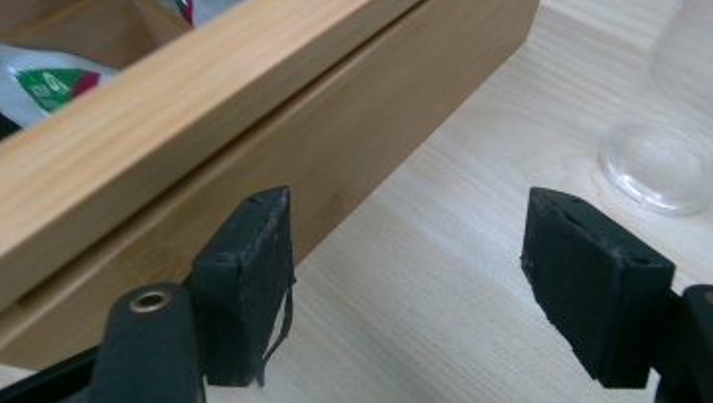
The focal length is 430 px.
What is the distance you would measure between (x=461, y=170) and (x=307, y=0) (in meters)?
0.105

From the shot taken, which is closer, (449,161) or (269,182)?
(269,182)

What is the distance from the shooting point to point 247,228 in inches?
3.03

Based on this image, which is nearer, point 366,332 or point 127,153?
point 127,153

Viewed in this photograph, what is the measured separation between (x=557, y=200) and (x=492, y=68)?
0.451ft

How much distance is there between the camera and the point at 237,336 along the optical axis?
69 mm

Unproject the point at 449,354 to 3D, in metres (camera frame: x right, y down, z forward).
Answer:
(0.032, 0.052, 0.148)

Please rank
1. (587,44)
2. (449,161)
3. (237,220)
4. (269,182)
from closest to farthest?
(237,220)
(269,182)
(449,161)
(587,44)

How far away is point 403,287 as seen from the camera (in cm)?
16.1

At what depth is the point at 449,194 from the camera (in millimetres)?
178

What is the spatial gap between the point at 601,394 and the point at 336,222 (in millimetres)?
108

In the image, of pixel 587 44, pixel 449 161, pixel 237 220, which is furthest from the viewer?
pixel 587 44

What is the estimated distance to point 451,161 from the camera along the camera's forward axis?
187 mm

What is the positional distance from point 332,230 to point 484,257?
60 mm

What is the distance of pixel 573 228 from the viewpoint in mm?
77

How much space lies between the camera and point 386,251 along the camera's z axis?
0.168 meters

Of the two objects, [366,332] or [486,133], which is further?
[486,133]

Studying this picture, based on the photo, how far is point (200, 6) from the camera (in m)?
0.141

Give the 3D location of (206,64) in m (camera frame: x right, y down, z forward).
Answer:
(-0.033, -0.030, 0.093)

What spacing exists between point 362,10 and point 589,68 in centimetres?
15.8

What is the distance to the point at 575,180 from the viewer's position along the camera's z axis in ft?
0.585

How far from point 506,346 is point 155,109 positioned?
13.0cm

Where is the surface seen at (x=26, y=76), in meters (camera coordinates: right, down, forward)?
(-0.091, -0.035, 0.120)
